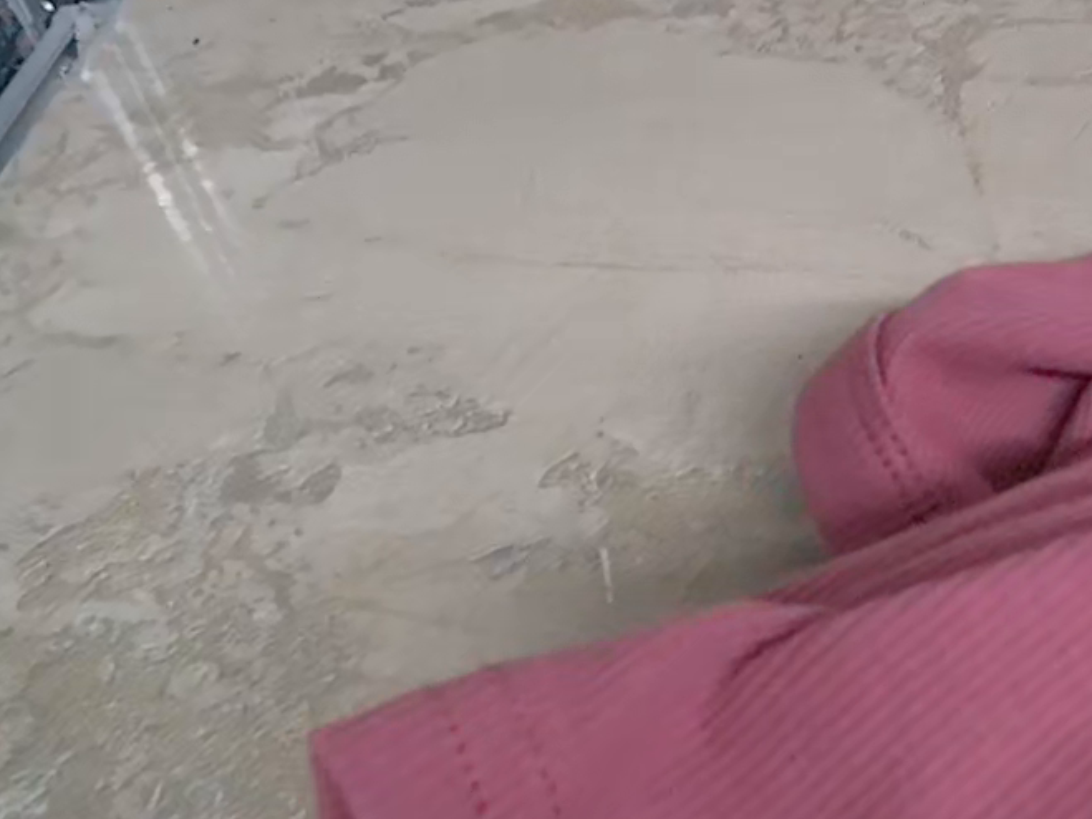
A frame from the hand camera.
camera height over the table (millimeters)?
168 millimeters

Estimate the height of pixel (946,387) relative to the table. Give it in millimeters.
41 millimeters

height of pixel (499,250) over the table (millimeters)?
0 millimeters

